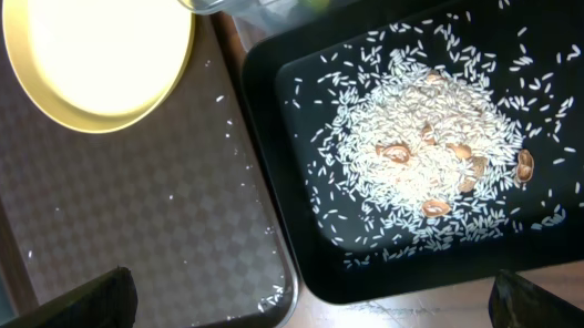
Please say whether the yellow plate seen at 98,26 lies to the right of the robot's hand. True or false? false
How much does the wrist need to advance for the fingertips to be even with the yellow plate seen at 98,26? 25.9 cm
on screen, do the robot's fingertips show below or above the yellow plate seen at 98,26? below
